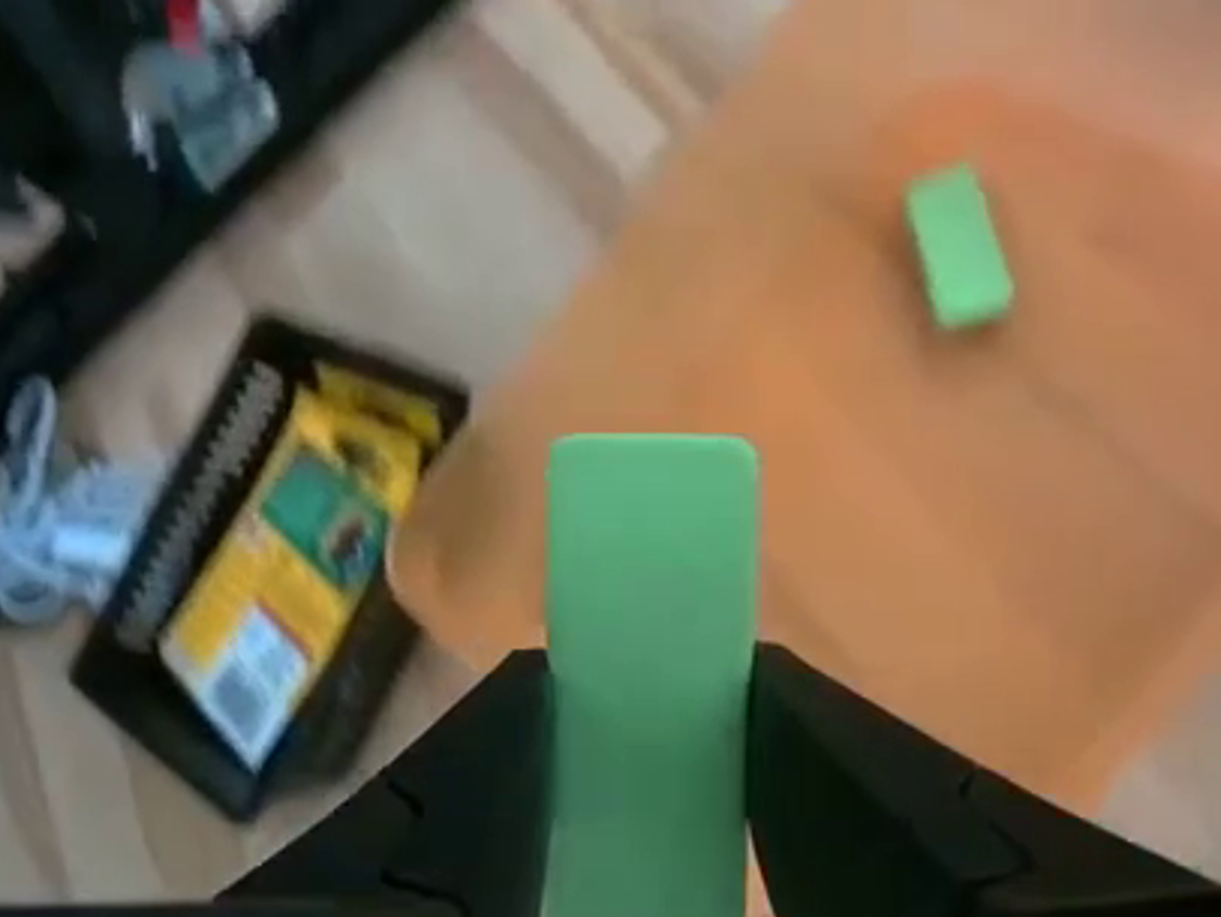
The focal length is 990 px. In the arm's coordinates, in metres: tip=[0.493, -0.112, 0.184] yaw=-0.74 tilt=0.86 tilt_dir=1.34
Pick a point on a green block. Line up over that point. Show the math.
Green block: pixel (648, 650)
Spot straight below the gripper: (662, 706)
Gap right in the picture ≈ 0.002 m
Gap up in the picture ≈ 0.003 m
Picture right, in the arm's axes = (cos(yaw), sin(yaw)) = (cos(-0.74), sin(-0.74)) = (0.738, -0.674)
Picture up, in the arm's axes = (-sin(yaw), cos(yaw)) = (0.674, 0.738)
Move = gap right · picture right + gap up · picture up = 0.002 · (0.738, -0.674) + 0.003 · (0.674, 0.738) = (0.003, 0.001) m
Target = tip + move = (0.493, -0.112) + (0.003, 0.001) = (0.496, -0.111) m
Length of the move = √(0.003² + 0.001²) = 0.003 m
Lined up to begin with (within 0.02 m)? 0.003 < 0.02, so yes
